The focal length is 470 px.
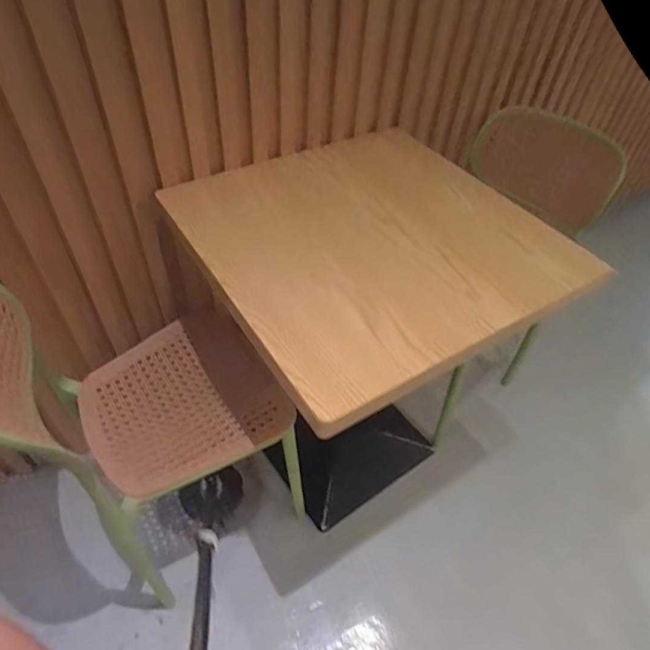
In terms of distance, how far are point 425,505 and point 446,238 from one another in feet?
2.429

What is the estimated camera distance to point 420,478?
4.230 ft

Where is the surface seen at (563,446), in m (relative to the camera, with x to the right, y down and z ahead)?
(0.708, 0.362, 1.410)

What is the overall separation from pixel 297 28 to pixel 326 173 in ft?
0.908

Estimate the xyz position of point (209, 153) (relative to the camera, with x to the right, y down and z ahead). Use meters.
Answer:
(-0.297, -0.440, 1.220)

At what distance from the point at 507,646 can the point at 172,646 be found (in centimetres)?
75.1

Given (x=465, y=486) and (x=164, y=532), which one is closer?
(x=164, y=532)

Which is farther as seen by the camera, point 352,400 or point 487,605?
point 487,605

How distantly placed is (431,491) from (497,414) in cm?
35.6

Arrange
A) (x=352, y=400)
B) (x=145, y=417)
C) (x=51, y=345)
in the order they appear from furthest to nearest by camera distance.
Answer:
1. (x=51, y=345)
2. (x=145, y=417)
3. (x=352, y=400)

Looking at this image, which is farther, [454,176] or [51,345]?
[51,345]

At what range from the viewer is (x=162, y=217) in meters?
1.066

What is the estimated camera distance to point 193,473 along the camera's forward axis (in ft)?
2.791

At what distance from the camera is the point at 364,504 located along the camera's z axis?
4.096ft

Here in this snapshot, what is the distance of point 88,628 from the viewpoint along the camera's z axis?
1.019 m

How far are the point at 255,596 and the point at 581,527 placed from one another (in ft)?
2.845

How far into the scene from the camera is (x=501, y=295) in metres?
0.761

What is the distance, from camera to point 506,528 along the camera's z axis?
1236 mm

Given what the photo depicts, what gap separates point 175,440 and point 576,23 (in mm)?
953

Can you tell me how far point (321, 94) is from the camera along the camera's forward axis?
107.5 cm

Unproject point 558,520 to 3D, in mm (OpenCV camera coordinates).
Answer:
(627, 525, 1268)

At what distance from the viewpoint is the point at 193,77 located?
0.885m

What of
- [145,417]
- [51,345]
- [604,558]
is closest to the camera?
[145,417]
